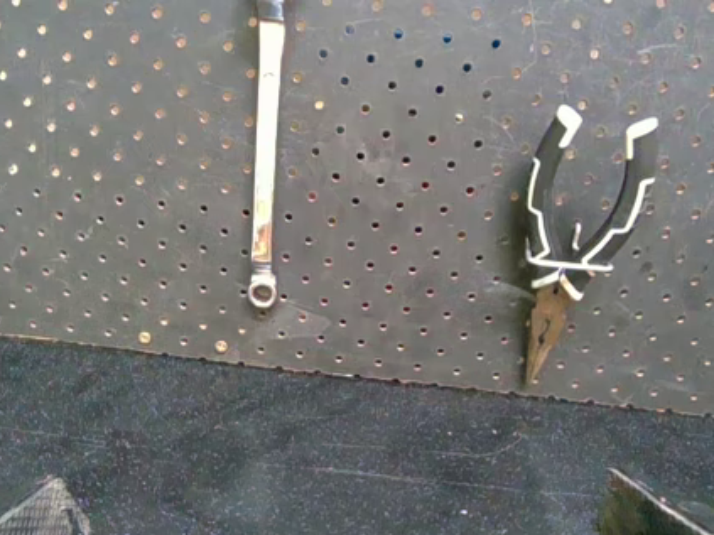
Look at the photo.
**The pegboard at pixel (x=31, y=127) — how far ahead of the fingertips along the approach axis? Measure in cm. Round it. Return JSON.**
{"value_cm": 25}

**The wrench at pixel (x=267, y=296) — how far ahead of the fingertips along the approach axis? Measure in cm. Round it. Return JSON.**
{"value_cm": 24}

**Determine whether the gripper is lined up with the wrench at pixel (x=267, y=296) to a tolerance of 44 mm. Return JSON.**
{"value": false}

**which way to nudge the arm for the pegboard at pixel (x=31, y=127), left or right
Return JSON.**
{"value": "left"}

